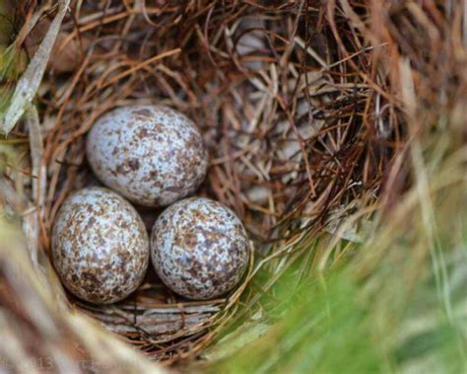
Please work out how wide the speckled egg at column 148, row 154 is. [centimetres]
1.5 cm
